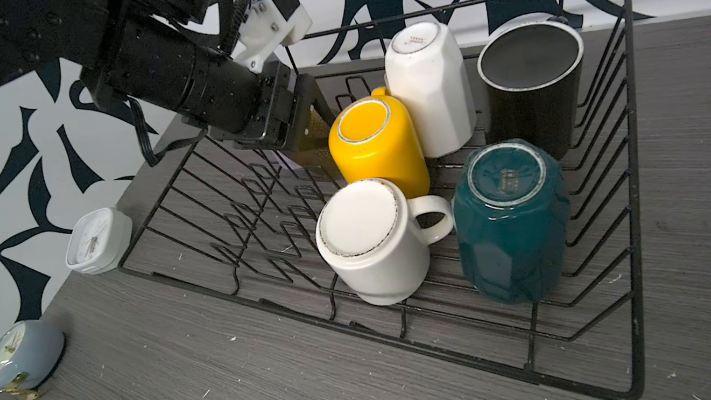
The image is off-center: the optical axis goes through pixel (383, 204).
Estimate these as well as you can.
Q: With axes x right, y down, z forward, give the vector in inches that goes from the camera to the teal mug.
A: (3.5, -0.2, 8.6)
